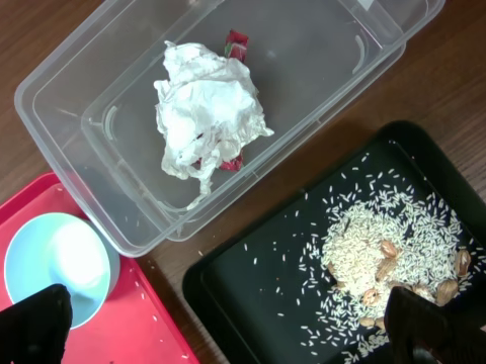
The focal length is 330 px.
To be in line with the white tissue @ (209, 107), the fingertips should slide 2.0 centimeters left.
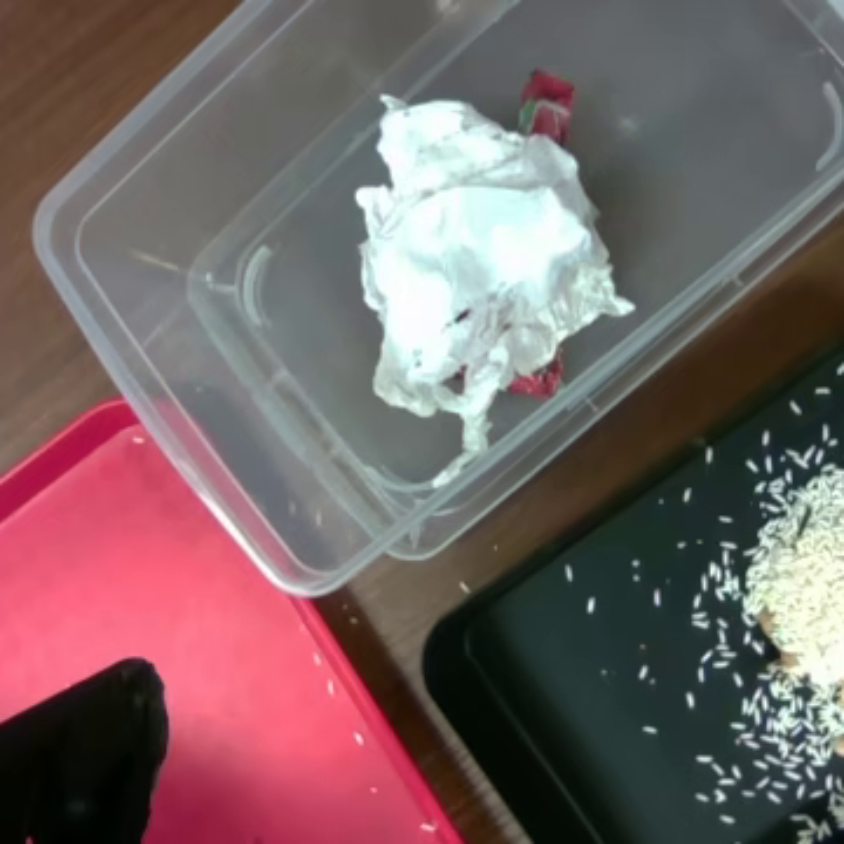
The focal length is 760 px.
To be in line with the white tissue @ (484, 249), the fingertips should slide 2.0 centimeters left.
